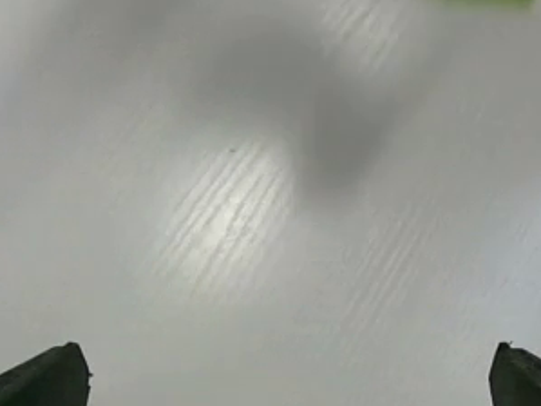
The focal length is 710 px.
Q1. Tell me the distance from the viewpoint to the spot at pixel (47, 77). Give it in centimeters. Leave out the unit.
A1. 34.3

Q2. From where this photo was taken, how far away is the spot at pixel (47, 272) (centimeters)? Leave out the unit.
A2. 32.7

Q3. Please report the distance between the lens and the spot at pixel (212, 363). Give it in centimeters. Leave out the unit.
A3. 32.8

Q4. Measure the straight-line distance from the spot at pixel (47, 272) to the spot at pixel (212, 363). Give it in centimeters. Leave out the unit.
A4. 8.5

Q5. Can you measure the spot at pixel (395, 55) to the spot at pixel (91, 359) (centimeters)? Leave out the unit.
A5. 21.1

